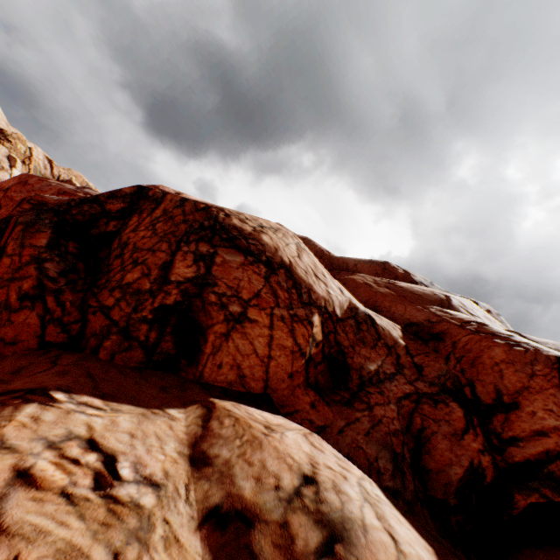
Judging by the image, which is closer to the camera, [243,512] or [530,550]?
[243,512]

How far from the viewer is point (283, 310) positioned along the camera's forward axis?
351 inches

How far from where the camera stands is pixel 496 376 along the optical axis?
33.2 ft

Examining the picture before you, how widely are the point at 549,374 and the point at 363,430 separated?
6963 mm

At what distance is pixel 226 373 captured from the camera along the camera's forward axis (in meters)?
8.10

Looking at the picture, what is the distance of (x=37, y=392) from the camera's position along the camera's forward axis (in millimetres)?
5273

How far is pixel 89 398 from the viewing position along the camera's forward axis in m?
5.48

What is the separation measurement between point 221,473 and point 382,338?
326 inches

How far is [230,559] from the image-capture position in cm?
365

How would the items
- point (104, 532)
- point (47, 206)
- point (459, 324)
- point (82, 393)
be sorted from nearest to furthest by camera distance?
point (104, 532) → point (82, 393) → point (47, 206) → point (459, 324)

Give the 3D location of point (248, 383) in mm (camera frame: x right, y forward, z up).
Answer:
(-915, 8250, -3055)

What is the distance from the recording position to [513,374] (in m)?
9.88

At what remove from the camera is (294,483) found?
4.84 m

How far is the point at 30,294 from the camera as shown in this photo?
7.81 meters

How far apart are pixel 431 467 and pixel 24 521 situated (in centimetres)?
1045

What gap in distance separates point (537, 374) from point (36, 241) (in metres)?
17.1

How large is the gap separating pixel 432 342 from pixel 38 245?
1541 centimetres

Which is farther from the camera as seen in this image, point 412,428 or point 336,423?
point 412,428

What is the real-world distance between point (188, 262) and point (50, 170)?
7022cm

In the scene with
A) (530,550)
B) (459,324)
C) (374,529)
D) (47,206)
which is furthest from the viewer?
(459,324)

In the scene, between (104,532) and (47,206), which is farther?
(47,206)

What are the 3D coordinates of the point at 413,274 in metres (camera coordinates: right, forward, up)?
(10.81, 22.69, 0.46)

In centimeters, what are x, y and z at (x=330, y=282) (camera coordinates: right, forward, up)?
(202, 1122, -9)
